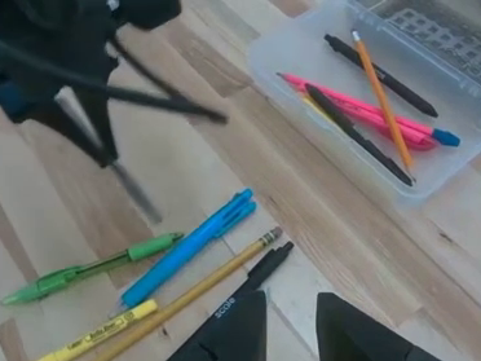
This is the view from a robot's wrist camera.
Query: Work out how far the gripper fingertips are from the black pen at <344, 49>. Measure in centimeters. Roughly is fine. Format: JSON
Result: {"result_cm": 39}
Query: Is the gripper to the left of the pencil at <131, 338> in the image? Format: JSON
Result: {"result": false}
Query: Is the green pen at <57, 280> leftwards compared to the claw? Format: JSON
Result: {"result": true}
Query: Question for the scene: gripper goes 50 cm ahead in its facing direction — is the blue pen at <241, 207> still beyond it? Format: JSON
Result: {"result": false}
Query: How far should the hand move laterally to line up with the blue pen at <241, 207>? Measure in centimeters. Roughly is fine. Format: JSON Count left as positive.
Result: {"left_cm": 2}
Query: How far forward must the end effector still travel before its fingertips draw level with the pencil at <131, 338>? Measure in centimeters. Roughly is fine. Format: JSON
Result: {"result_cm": 16}
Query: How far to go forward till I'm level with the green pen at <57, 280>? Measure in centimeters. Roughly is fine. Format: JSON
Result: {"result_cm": 19}
